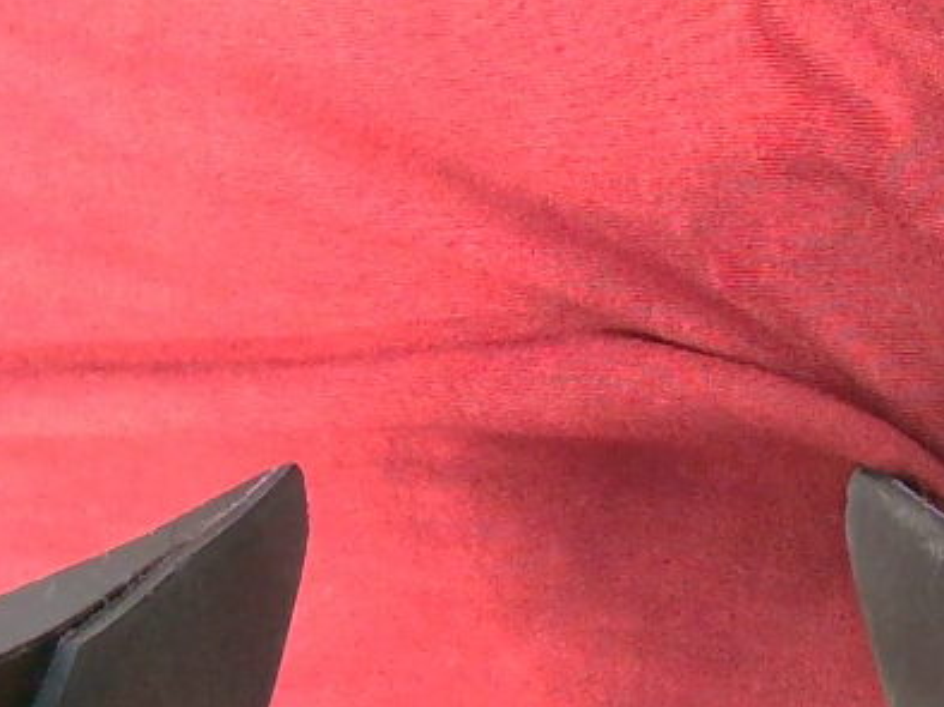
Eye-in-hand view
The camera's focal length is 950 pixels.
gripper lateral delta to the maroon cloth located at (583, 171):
right by 0.1 centimeters
